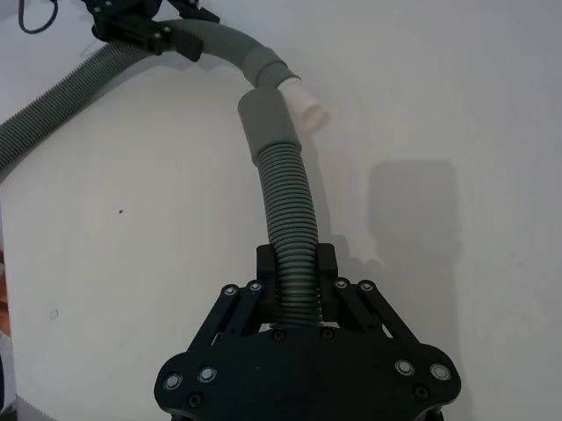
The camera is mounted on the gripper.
the spot at <465, 400> z distance from camera: 15.6 centimeters.
the spot at <309, 238> z-depth: 16.7 centimeters.
point-to-point distance the spot at <360, 229>–the spot at <422, 229>: 3.4 centimeters.
the spot at <330, 85>-the spot at <360, 229> closer to camera: The spot at <360, 229>.
the spot at <421, 139> observed depth: 21.9 centimeters.
